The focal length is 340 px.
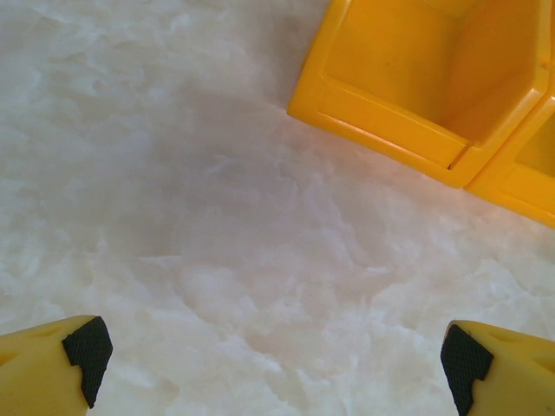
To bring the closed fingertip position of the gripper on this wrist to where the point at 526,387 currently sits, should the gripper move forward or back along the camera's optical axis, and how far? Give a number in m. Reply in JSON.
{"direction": "back", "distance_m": 0.029}

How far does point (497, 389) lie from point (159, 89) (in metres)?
0.217

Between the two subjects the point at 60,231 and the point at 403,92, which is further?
the point at 403,92

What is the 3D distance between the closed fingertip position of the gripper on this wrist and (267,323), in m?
0.103

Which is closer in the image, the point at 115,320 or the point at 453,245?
the point at 115,320

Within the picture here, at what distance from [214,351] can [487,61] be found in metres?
0.249

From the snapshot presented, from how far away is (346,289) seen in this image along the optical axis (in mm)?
208

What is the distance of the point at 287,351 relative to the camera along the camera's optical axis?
191 mm

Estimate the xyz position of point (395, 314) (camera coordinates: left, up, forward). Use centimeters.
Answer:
(-7.6, -6.4, 21.1)

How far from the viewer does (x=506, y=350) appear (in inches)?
2.82

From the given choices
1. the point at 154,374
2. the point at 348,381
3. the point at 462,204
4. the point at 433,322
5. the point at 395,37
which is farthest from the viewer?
the point at 395,37

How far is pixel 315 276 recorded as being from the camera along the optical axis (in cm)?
20.5

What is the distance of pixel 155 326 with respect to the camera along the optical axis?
0.179 meters

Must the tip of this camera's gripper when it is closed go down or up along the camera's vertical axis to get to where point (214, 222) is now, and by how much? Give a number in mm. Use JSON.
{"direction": "up", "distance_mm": 28}

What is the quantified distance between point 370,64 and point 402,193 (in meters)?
0.101

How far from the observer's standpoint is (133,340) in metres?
0.175

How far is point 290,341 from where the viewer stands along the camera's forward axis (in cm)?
19.2

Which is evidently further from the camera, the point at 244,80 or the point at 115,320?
the point at 244,80

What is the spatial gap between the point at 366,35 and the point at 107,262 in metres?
0.241

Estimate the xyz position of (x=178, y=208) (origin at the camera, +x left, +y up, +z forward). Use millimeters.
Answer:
(54, 1, 197)

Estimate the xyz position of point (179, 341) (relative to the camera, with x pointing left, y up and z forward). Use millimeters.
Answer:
(49, -69, 180)

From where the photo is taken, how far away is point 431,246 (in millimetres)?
228

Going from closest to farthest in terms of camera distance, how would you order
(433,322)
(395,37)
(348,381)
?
1. (348,381)
2. (433,322)
3. (395,37)

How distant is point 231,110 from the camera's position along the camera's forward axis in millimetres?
221

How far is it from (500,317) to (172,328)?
21.2 cm

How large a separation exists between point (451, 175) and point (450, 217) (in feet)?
0.134

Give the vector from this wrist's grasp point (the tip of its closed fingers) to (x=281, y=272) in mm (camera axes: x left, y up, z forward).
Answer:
(-5, -2, 108)
